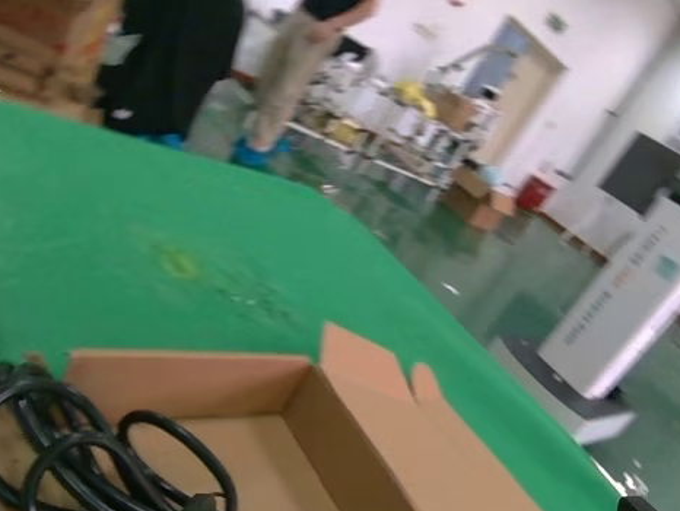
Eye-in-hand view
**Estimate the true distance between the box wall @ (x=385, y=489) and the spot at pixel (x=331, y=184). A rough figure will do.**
~394 centimetres

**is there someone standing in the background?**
yes, someone in tan pants and blue shoe covers is standing there.

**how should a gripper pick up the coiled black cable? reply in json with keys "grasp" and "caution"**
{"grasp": "pinch several of the loops together and lift slowly", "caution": "watch for loose loops snagging on things nearby"}

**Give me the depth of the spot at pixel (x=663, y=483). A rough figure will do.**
~266 centimetres

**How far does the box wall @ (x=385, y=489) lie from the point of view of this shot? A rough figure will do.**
~37 centimetres

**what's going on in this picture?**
an open cardboard box and a coiled black cable sit by a green surface, with a person standing in a cluttered workspace behind.

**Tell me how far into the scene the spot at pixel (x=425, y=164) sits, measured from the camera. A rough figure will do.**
~560 centimetres

